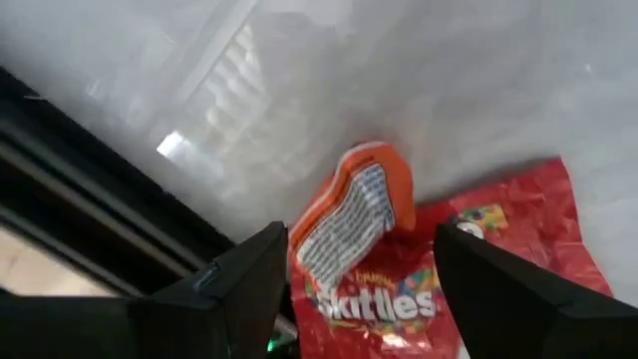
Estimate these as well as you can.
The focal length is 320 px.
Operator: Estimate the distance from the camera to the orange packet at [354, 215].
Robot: ~12.3 cm
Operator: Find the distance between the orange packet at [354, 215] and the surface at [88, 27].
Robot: ~12.0 cm
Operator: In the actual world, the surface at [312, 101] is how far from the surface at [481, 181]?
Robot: ~7.2 cm
